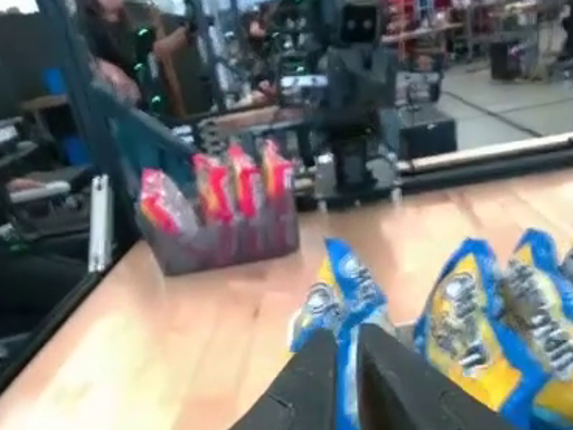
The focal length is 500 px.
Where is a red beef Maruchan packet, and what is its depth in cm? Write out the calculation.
Location: (166, 208)
Edge pixels: (148, 219), (181, 192)
Span in pixels = sqrt((181 - 148)^2 + (219 - 192)^2) = 43 px
Actual span: about 5.4 cm
Distance from the camera = focal length * actual span / span in pixels = 500 * 5.4 / 43 = 62.8 cm
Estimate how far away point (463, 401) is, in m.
0.072
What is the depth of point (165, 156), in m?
0.712
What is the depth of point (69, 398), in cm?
41.4
